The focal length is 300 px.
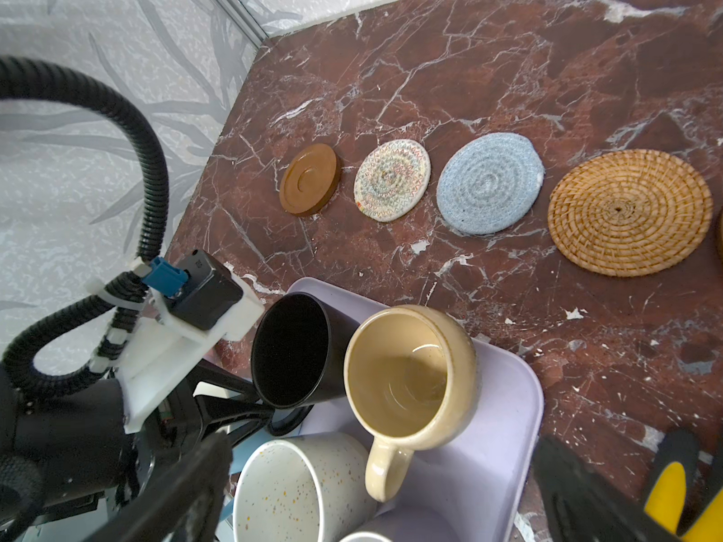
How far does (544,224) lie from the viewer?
27.5cm

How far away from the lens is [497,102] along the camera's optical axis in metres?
0.338

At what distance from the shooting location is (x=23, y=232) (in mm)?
543

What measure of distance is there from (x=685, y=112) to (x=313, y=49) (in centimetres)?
56.2

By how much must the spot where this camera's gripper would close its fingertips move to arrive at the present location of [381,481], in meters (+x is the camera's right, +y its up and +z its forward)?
(0.011, -0.086, 0.117)

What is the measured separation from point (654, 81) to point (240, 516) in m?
0.492

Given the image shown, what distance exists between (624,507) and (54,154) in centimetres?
79.1

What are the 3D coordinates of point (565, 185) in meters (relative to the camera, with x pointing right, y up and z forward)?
(0.188, 0.073, 0.270)

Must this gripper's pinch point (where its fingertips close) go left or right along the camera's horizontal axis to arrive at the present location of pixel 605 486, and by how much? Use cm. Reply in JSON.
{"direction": "right", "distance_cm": 5.2}

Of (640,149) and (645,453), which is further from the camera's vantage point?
(640,149)

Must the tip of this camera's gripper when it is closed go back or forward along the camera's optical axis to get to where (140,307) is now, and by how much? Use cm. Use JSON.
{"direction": "forward", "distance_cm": 7.0}

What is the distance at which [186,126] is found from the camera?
0.687 m

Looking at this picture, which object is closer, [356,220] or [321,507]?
[321,507]

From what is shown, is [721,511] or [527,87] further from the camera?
[527,87]

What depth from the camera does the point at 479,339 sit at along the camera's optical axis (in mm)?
277

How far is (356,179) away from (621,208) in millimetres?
287

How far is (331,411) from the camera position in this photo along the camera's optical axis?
33.3 centimetres

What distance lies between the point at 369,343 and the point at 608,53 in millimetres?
349

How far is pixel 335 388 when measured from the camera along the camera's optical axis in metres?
0.246

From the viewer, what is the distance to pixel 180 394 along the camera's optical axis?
19.5 cm

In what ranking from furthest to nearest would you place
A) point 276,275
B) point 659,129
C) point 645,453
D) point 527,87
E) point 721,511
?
1. point 276,275
2. point 527,87
3. point 659,129
4. point 645,453
5. point 721,511

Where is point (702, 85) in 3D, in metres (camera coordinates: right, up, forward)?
(0.283, 0.144, 0.240)

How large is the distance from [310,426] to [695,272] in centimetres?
36.5

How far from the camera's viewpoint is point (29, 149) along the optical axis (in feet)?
1.735

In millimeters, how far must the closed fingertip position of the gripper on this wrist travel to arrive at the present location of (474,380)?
137

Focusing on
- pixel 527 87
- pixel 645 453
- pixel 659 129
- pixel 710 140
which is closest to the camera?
pixel 645 453

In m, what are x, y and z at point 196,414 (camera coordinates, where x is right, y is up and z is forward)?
(-0.099, -0.081, 0.190)
